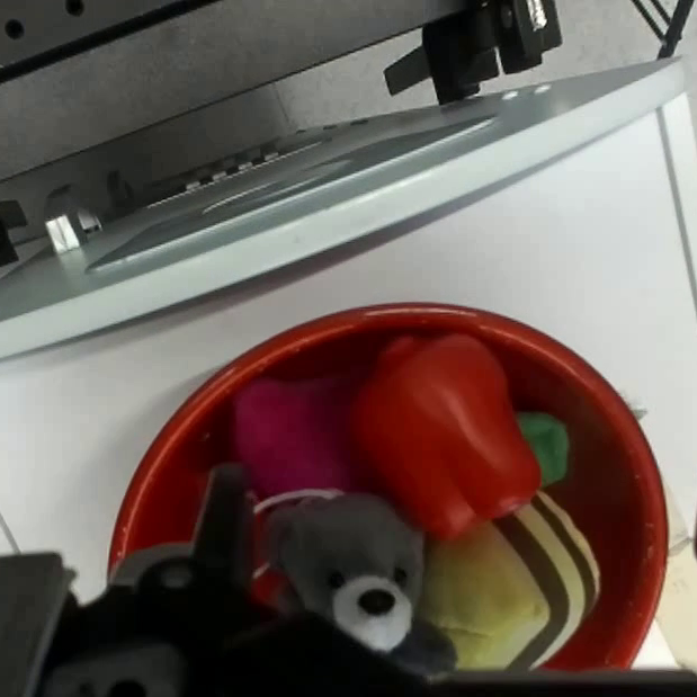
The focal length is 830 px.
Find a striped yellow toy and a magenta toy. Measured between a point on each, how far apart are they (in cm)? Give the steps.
Striped yellow toy: pixel (507, 587), depth ~ 21.3 cm
Magenta toy: pixel (293, 432), depth ~ 22.5 cm
Offset across the image ~ 6.8 cm
Depth offset = 22.5 - 21.3 = 1.2 cm
Distance = sqrt(offset across the image**2 + depth offset**2) = sqrt(6.8**2 + 1.2**2) = 6.9 cm
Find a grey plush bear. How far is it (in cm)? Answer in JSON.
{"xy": [349, 563], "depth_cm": 20.3}
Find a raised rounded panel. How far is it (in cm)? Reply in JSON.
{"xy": [332, 226], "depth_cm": 20.4}
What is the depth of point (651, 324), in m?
0.271
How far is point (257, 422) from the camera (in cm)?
22.6
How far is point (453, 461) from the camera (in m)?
0.200
